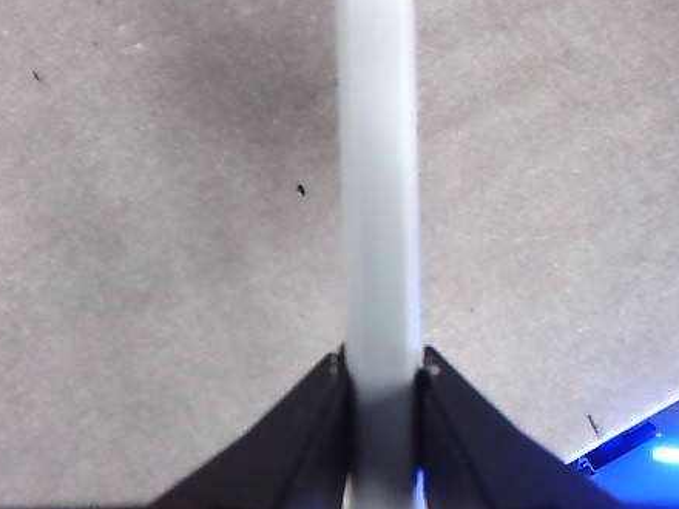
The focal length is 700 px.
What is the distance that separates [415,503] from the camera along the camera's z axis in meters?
0.117

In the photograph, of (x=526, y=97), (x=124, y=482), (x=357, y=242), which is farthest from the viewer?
(x=526, y=97)

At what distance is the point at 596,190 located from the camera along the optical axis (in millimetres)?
305

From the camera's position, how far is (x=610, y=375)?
29.5 centimetres

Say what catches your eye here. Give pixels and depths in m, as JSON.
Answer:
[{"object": "handle", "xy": [375, 90], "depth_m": 0.106}]

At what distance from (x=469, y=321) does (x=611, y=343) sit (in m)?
0.062

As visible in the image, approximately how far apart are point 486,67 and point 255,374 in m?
0.170

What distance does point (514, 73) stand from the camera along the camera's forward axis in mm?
313

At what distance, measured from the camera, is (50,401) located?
0.295m

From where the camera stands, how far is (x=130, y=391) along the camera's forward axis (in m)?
0.295

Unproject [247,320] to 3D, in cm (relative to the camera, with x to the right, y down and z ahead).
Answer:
(-3.8, 2.8, 29.9)

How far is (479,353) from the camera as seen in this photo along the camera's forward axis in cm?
29.7

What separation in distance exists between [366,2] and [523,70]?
0.749 feet

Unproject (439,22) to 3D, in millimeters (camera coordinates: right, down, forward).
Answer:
(46, -107, 317)

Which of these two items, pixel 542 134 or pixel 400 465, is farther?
pixel 542 134

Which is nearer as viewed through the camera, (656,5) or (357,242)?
(357,242)

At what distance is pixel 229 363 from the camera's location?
29.7 cm

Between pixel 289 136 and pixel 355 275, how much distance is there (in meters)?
0.207
